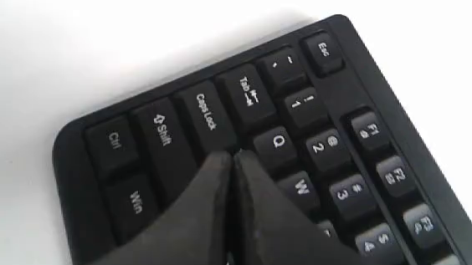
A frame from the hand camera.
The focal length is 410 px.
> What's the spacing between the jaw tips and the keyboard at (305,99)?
approx 2.5 in
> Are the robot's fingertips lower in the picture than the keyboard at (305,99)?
yes
